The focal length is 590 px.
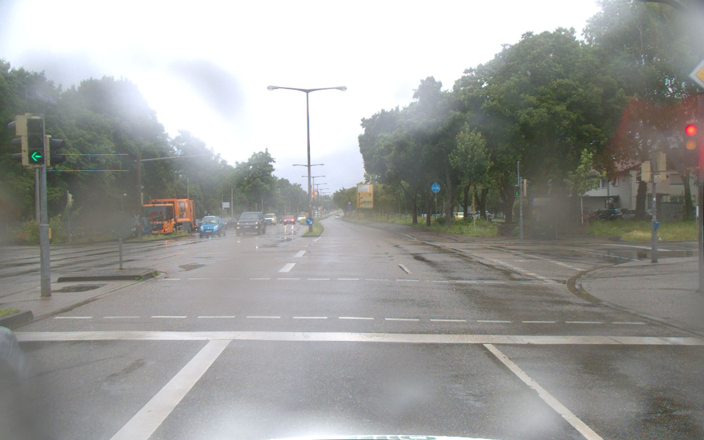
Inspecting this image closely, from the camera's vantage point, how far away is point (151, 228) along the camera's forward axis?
49221mm

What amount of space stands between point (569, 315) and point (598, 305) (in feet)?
4.32

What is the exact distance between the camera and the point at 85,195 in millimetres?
70974

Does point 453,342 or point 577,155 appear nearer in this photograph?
point 453,342

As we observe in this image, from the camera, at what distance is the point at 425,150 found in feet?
153

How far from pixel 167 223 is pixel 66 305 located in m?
43.9

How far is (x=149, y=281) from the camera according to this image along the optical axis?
44.8ft

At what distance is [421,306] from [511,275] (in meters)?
5.98

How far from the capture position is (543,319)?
8.99 meters

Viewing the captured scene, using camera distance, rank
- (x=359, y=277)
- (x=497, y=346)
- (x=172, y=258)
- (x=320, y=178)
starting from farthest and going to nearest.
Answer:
1. (x=320, y=178)
2. (x=172, y=258)
3. (x=359, y=277)
4. (x=497, y=346)

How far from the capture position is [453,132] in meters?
45.9

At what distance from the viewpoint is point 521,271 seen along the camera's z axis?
1620cm

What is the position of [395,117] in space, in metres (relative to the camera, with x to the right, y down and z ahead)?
(4.12, -10.41, 65.07)

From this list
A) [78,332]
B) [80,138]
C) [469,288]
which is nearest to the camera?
[78,332]

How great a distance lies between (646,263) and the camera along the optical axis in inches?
710

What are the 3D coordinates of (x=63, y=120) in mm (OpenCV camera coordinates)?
(-32068, -10002, 64449)

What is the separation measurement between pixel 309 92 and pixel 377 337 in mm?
35953

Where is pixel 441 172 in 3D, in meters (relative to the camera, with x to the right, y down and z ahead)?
(7.52, -3.79, 53.02)

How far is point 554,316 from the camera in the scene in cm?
921

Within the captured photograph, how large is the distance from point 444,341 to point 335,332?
1415 millimetres

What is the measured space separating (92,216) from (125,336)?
69972 mm

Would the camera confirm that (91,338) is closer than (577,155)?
Yes

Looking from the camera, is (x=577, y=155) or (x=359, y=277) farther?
(x=577, y=155)
